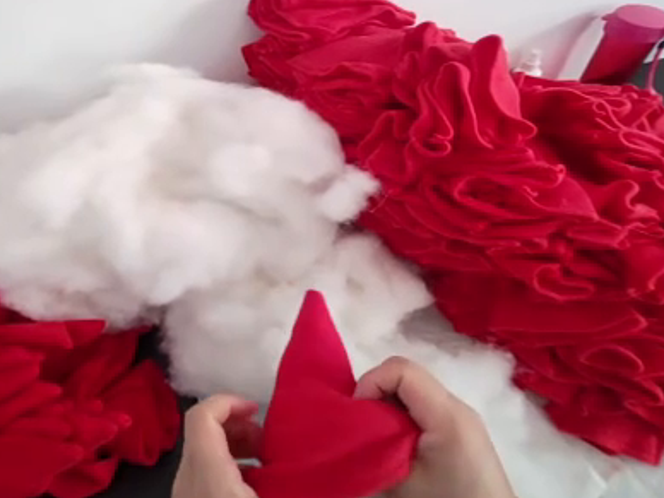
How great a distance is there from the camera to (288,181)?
1.382 ft

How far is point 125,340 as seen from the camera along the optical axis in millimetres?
581

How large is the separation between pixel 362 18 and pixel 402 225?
267 mm

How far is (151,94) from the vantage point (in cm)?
42.2

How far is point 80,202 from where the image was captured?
40.4 centimetres

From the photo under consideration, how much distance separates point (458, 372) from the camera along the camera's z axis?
0.52 m

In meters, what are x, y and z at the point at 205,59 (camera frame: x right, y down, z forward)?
(-0.128, -0.261, 0.519)

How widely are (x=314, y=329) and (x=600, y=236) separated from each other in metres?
0.21

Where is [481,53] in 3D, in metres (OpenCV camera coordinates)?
(0.110, -0.185, 0.386)

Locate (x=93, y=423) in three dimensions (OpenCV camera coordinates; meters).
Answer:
(-0.187, 0.176, 0.455)

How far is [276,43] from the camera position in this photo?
1.585 ft

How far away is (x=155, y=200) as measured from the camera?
17.53 inches

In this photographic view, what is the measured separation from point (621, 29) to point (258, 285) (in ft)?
2.24

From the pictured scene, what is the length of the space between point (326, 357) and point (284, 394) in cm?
3.7

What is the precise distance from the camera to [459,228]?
43.3 cm

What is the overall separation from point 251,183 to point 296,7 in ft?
0.80

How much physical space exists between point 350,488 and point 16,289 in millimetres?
327

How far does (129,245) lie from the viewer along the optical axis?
42.6 centimetres
